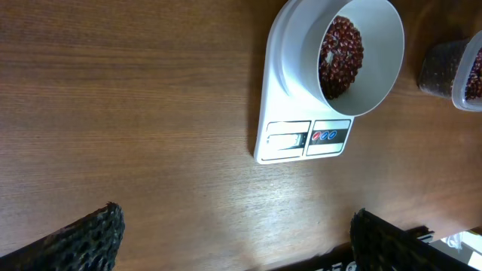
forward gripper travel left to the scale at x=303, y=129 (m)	0.229
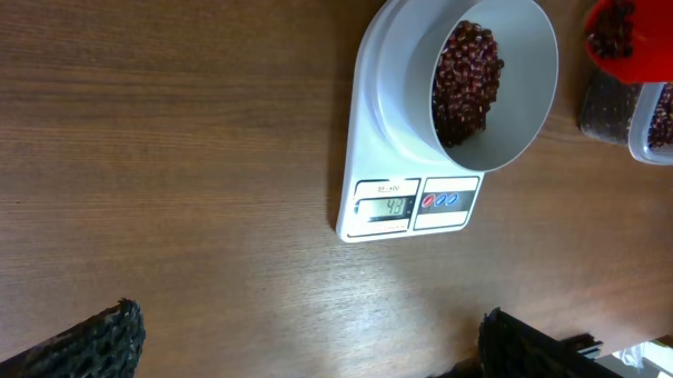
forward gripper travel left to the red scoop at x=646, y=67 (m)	0.132
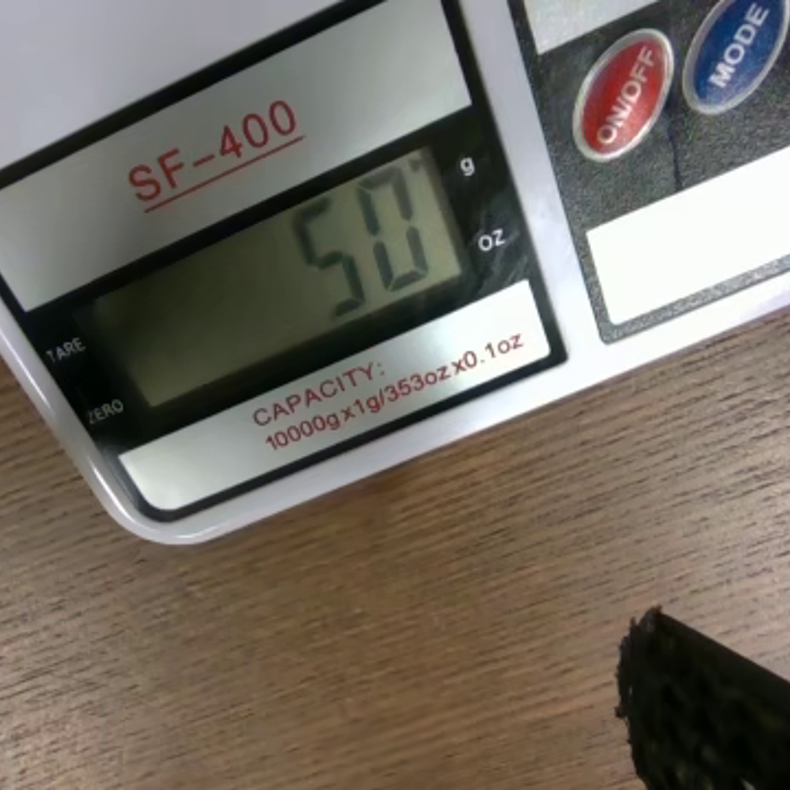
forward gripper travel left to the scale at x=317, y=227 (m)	0.024
